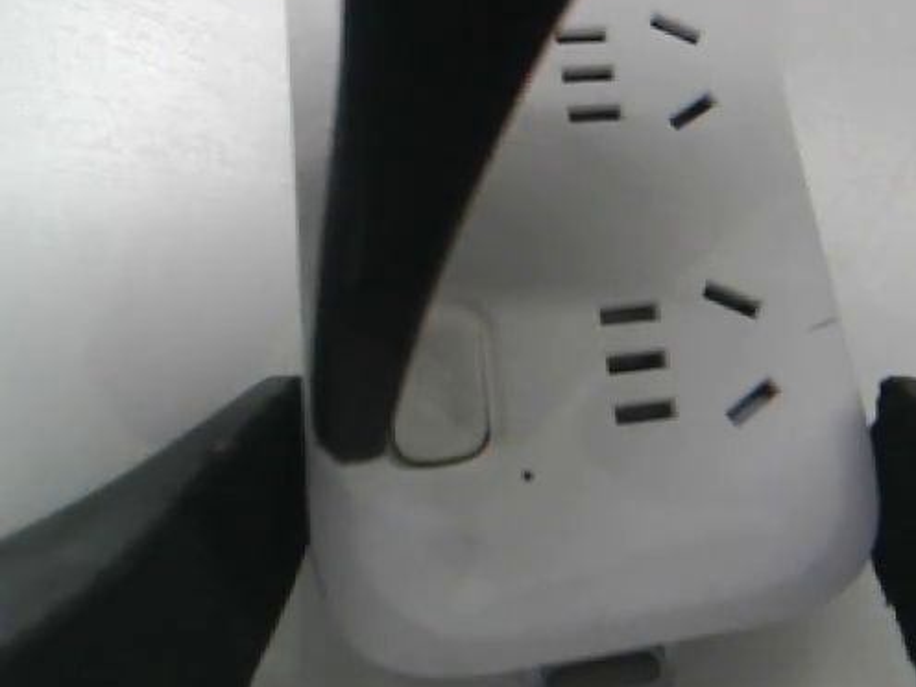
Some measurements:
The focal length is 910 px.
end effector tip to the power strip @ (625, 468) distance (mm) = 14
